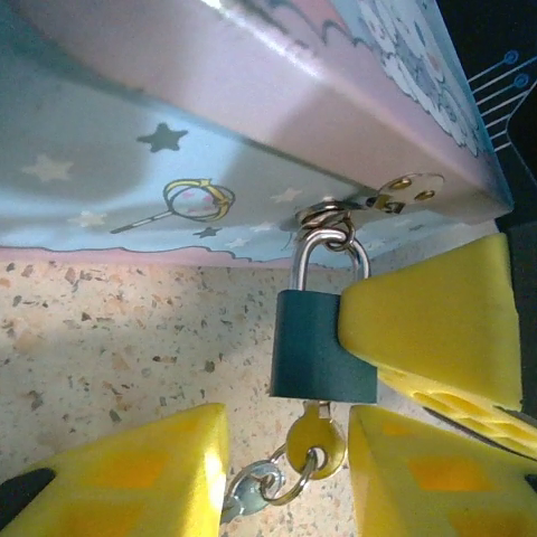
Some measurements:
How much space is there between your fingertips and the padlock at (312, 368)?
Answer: 0.6 inches
